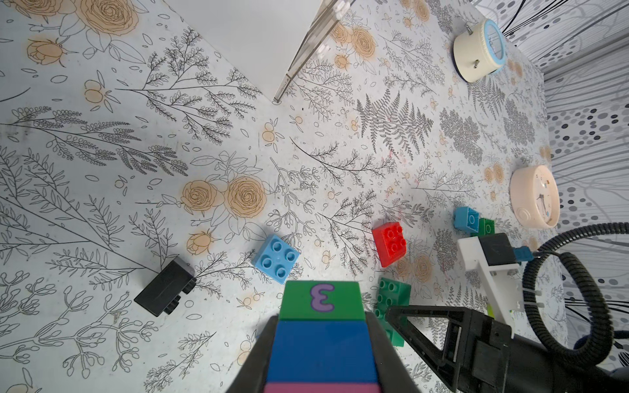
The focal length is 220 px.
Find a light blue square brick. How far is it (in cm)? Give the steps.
Location: (276, 257)
Edges: (260, 247), (292, 268)
Size in the image = sqrt((292 - 260)^2 + (268 - 247)^2) = 38 px
Actual size ≈ 3.5 cm
Distance from the camera = focal length * actual size / size in the image = 220 * 3.5 / 38 = 20.3 cm
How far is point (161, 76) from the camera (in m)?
0.198
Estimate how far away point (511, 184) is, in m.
0.463
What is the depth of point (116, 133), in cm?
17.9
